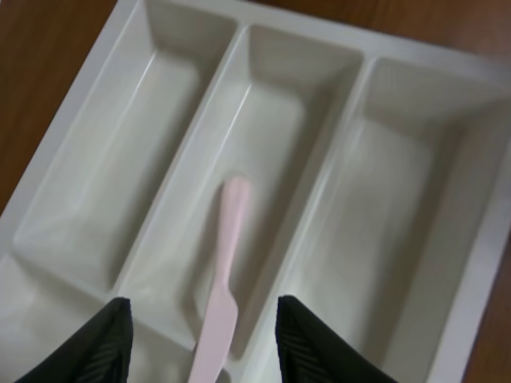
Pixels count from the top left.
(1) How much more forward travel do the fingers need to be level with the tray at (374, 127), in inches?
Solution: That'd be 8 inches.
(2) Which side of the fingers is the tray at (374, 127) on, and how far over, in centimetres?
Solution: Approximately 14 centimetres to the right.
